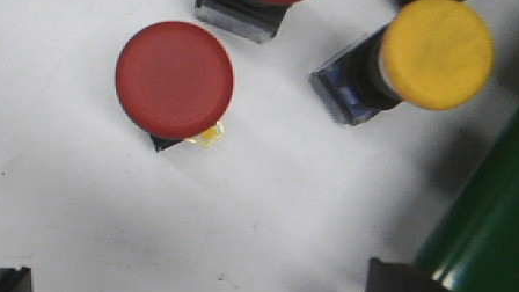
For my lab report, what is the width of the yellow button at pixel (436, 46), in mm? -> 37
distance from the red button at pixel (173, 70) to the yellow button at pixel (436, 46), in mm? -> 88
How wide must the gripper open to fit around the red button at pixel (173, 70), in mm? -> 37
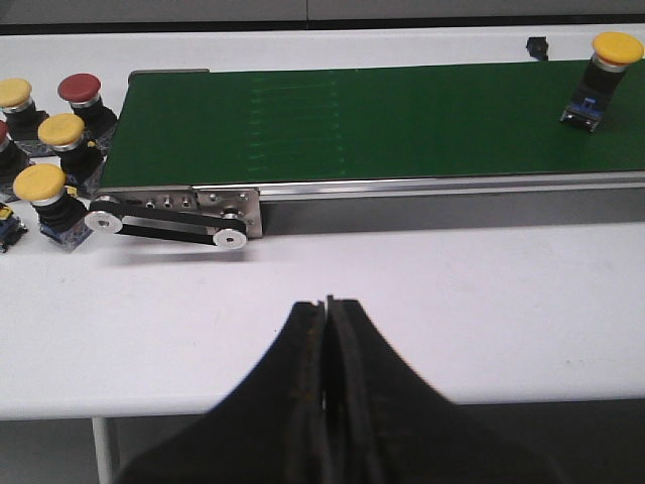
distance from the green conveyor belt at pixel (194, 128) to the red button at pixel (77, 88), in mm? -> 125
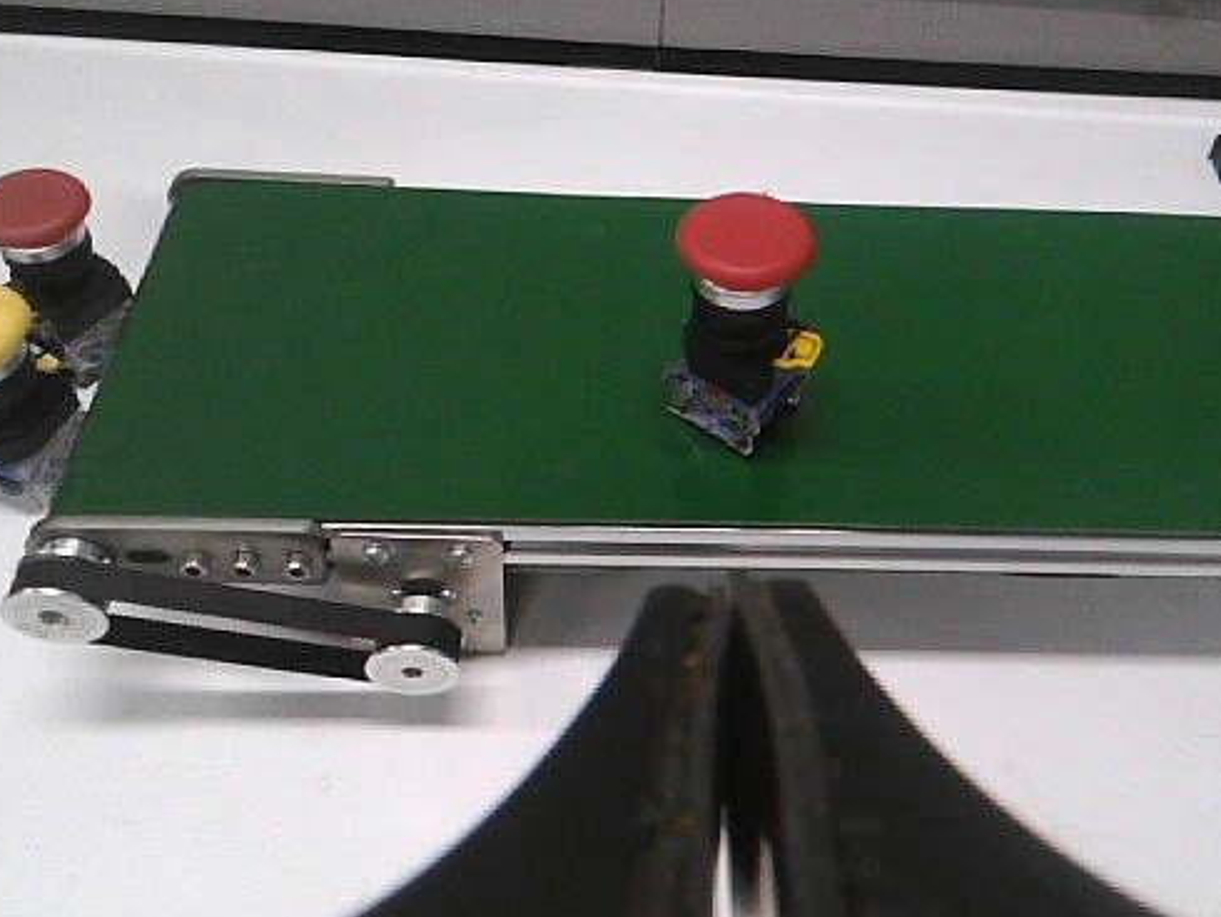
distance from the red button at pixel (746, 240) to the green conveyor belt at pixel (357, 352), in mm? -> 142
